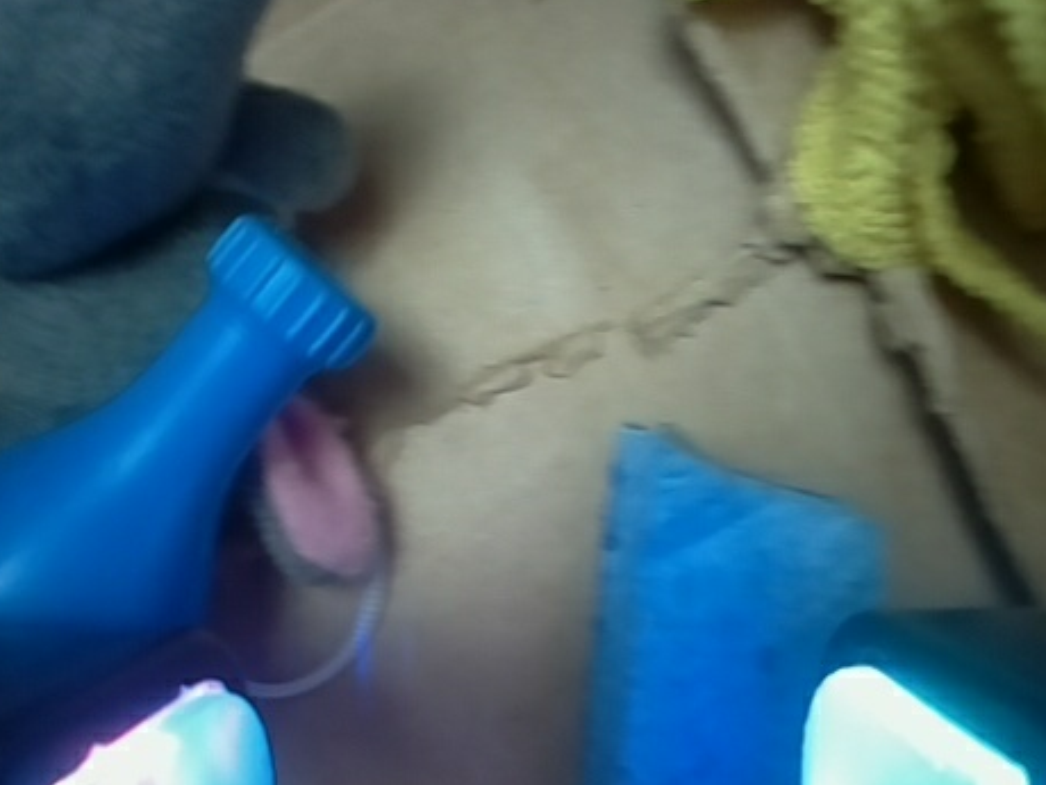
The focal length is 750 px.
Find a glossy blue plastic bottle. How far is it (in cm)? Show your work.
Pixel: (89, 524)
Edges: (62, 430), (207, 593)
Size in the image = √((207 - 62)² + (593 - 430)²) = 218 px
Actual size ≈ 2.2 cm
Depth = focal length · actual size / size in the image = 750 · 2.2 / 218 = 7.6 cm
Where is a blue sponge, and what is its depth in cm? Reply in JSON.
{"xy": [733, 574], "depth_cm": 7.7}
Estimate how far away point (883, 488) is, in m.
0.10
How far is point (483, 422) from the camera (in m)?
0.10
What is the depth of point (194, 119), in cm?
6.9
